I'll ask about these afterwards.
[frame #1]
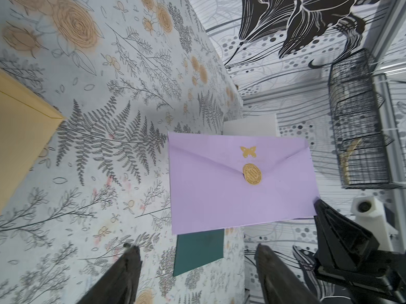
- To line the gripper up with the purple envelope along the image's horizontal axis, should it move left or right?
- Right.
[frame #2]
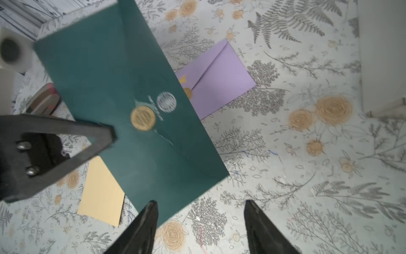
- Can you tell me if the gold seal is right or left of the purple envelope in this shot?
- Left.
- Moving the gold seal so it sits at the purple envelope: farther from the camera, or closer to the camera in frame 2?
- Farther.
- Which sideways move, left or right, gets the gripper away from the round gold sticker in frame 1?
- Left.
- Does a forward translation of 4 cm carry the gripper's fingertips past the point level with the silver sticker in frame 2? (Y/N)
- N.
